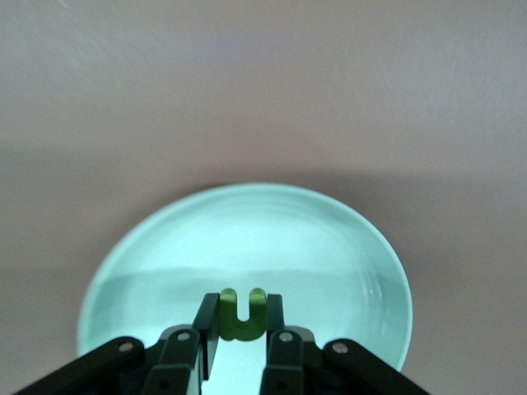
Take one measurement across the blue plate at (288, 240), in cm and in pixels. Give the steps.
Actual size ≈ 17.1 cm
Opposite edges: (101, 265), (406, 280)
Size in pixels = √((406 - 101)² + (280 - 265)²) = 305 px
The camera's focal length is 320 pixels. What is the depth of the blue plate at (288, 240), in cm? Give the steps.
Depth = focal length × actual size / size in pixels = 320 × 17.1 / 305 = 17.9 cm
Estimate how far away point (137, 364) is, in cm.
10.6
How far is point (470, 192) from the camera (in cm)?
21.0
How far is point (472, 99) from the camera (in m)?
0.196
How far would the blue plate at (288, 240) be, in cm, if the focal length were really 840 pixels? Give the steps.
Depth = focal length × actual size / size in pixels = 840 × 17.1 / 305 = 47.1 cm
